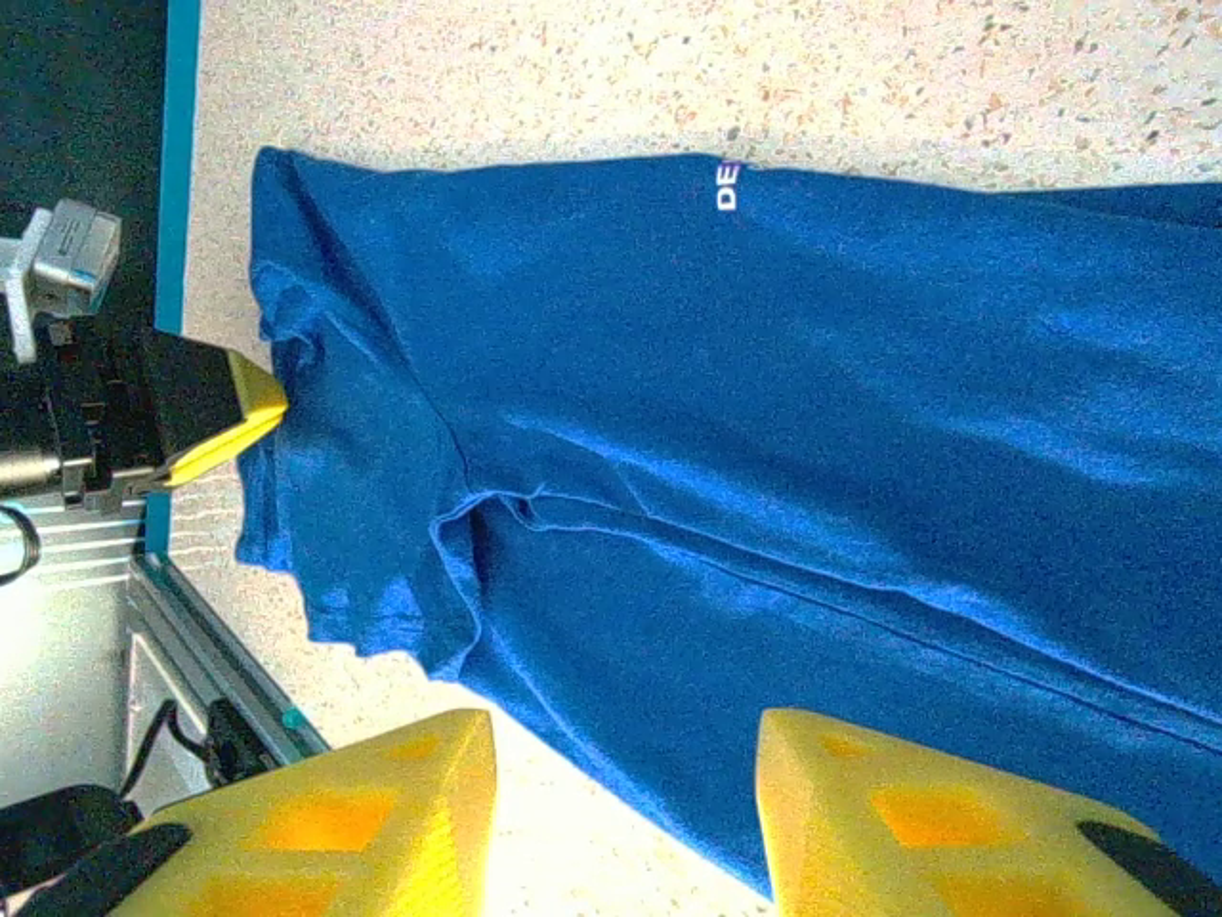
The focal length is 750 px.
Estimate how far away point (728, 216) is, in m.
0.228
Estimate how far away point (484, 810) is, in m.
0.089
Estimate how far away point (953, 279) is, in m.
0.188
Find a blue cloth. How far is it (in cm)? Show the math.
Location: (669, 467)
Edge pixels: (728, 867), (737, 176)
Size in pixels = √((737 − 728)² + (867 − 176)²) = 691 px
True size ≈ 21.8 cm
Depth = focal length × true size / size in pixels = 750 × 21.8 / 691 = 23.7 cm
